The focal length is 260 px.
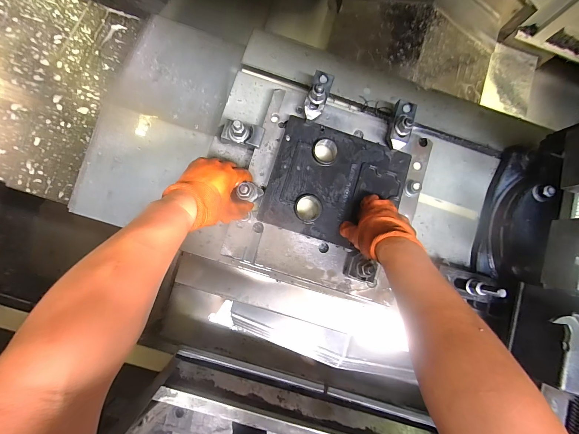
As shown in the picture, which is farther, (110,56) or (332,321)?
(332,321)

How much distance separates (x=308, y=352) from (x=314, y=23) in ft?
4.064

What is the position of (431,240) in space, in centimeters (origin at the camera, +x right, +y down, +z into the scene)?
(29.6, 4.8, 55.0)

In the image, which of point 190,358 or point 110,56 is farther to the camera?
point 190,358

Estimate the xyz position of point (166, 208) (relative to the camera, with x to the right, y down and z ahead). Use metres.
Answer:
(-0.163, -0.012, 0.350)

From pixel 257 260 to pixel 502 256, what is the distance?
0.472 meters

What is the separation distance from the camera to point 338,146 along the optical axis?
0.508 m

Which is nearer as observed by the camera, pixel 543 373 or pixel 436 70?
pixel 543 373

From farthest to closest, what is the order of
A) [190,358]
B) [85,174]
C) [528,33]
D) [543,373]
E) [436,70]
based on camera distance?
1. [528,33]
2. [436,70]
3. [190,358]
4. [85,174]
5. [543,373]

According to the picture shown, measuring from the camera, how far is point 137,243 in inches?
11.86

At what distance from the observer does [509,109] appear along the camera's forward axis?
3.863ft

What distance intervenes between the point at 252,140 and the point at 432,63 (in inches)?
32.74

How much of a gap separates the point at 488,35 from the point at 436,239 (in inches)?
41.75

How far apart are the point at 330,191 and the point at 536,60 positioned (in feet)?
4.560

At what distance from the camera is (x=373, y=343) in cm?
77.4

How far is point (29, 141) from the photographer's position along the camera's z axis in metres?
0.599

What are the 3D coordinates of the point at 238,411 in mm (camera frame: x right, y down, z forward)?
(-131, 501, 680)

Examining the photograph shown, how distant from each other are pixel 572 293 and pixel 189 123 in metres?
0.716

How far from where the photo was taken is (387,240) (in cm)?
35.4

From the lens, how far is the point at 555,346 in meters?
0.366

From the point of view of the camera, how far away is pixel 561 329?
354 millimetres

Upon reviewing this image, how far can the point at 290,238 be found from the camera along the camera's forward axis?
0.501 meters

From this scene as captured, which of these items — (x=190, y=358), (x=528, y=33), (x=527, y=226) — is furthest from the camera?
(x=528, y=33)
